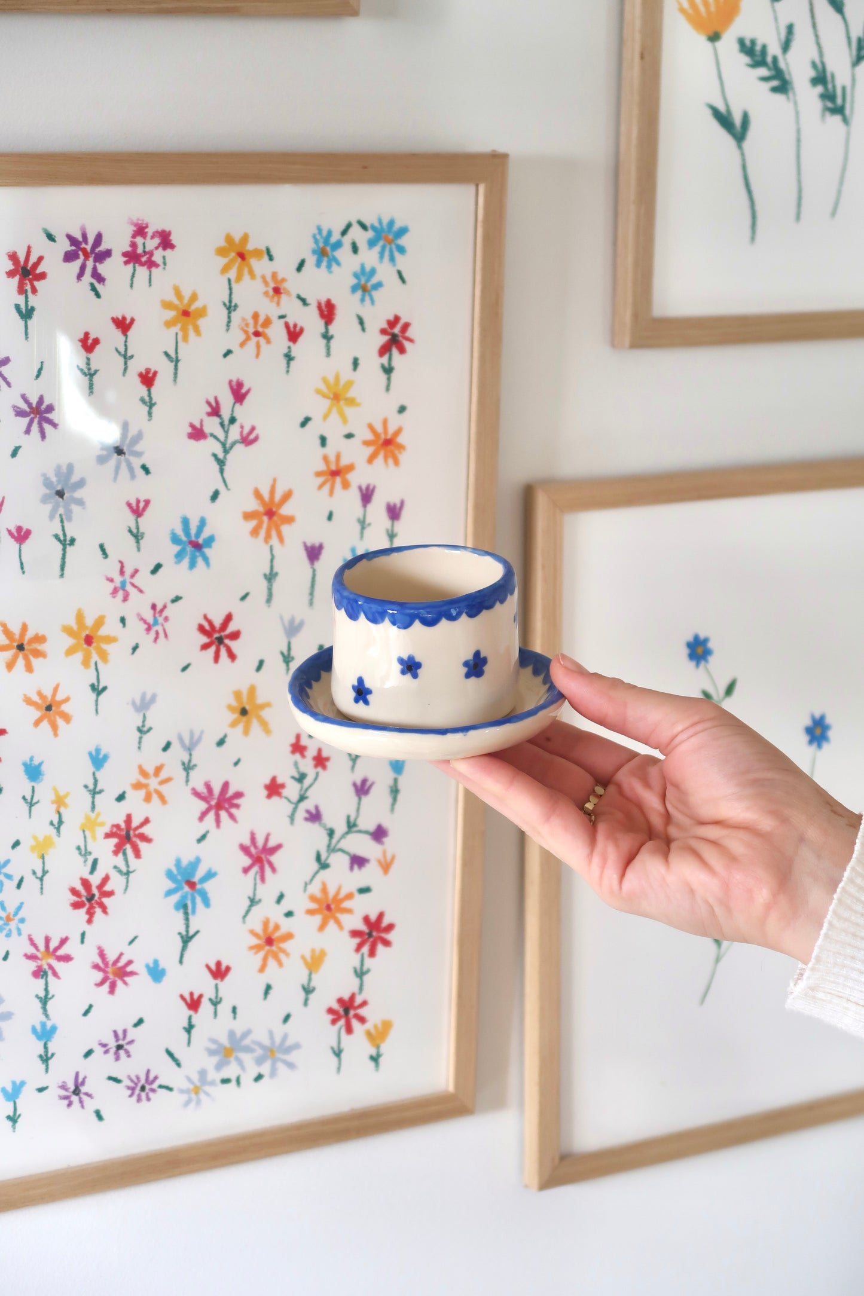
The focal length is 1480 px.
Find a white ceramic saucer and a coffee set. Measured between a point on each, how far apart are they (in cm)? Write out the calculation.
White ceramic saucer: at (420, 739), depth: about 63.9 cm
Coffee set: at (425, 659), depth: about 65.8 cm
Gap in the image plane: about 3.5 cm
Depth gap = 65.8 - 63.9 = 1.9 cm
Straight-line distance = sqrt(gap in the image plane^2 + depth gap^2) = sqrt(3.5^2 + 1.9^2) = 4.0 cm
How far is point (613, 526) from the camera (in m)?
0.884
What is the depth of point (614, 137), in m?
0.833
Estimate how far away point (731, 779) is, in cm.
75.5
